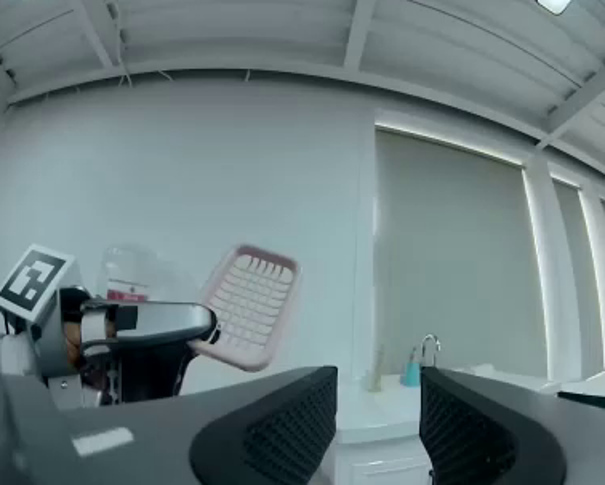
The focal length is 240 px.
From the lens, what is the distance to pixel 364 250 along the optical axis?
4.142 feet

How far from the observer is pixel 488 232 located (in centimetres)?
143.7

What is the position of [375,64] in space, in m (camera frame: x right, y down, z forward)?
(0.444, -1.291, 1.478)

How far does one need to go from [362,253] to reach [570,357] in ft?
5.80

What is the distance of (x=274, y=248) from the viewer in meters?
1.28

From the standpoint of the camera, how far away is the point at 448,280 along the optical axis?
133.9 centimetres

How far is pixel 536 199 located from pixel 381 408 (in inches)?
84.04

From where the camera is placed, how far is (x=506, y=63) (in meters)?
1.12

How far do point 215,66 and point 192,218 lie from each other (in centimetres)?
113.7

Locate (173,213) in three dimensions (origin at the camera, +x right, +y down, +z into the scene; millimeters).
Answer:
(-734, -163, 1380)

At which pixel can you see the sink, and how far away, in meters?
(383, 408), 0.713 meters

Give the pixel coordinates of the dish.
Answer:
[252,304]

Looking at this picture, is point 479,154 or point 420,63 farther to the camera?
point 479,154

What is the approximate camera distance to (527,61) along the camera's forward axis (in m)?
1.02

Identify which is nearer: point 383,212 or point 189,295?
point 189,295

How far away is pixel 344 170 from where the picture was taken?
1422 millimetres

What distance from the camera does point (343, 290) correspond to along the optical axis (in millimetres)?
1202

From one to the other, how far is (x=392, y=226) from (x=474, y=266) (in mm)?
654
